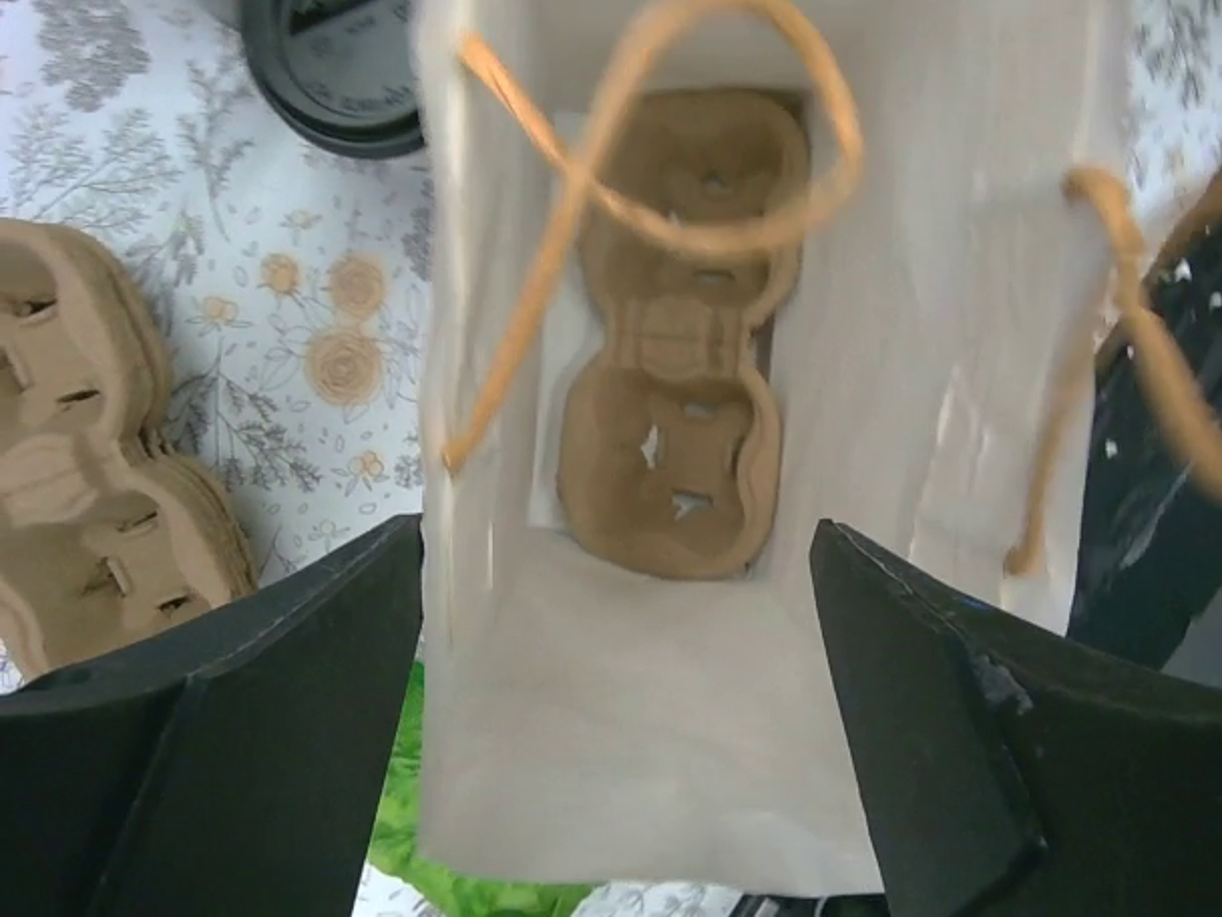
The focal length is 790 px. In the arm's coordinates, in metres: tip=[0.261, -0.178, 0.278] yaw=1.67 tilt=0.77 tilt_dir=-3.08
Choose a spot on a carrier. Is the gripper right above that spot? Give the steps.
Carrier: pixel (676, 356)
Spot straight below the gripper: (609, 432)
Offset right in the image ≈ 0.030 m
Offset up in the image ≈ 0.034 m
Image right, in the arm's axes = (cos(yaw), sin(yaw)) = (cos(1.67), sin(1.67)) = (-0.099, 0.995)
Image up, in the arm's axes = (-sin(yaw), cos(yaw)) = (-0.995, -0.099)
Move = offset right × image right + offset up × image up = 0.030 × (-0.099, 0.995) + 0.034 × (-0.995, -0.099) = (-0.037, 0.026) m
Goal = tip + move = (0.261, -0.178) + (-0.037, 0.026) = (0.224, -0.152) m
Length of the move = √((-0.037)² + 0.026²) = 0.045 m
Lined up (within 0.02 m)? 0.045 ≥ 0.02, so no
